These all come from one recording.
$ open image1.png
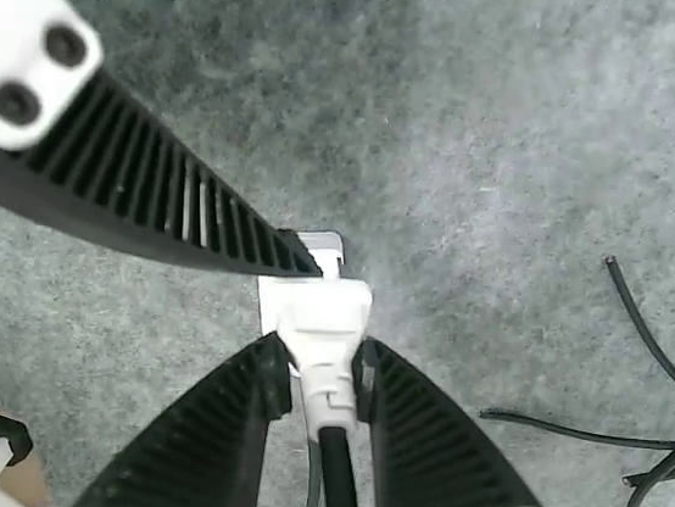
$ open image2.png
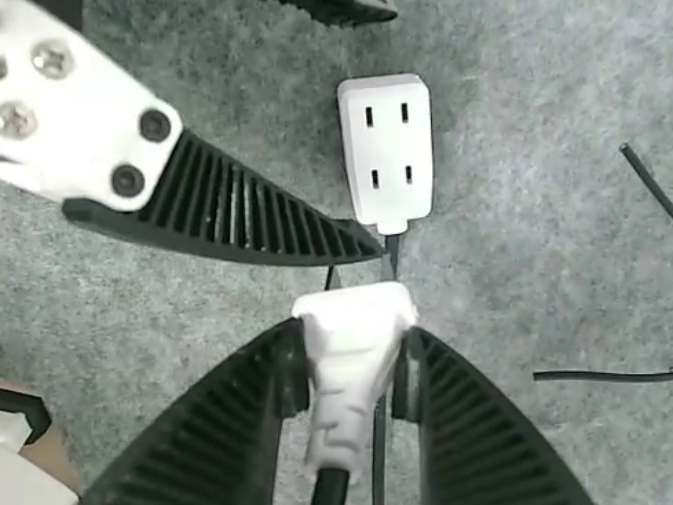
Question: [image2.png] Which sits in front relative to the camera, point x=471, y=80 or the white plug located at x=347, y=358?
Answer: Closer: the white plug located at x=347, y=358

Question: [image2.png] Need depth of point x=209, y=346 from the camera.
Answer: It's about 10.0 in away.

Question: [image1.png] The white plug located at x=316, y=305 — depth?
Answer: It's roughly 4.9 in from the lens.

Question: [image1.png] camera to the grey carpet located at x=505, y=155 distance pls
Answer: It's 7.6 in away.

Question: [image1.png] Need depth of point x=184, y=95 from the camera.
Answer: Close to 7.2 in.

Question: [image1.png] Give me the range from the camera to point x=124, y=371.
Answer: The camera is 8.9 in from point x=124, y=371.

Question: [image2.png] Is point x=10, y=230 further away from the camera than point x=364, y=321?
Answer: yes

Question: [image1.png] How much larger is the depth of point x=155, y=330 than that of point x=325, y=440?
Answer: 4.2 in, approximately.

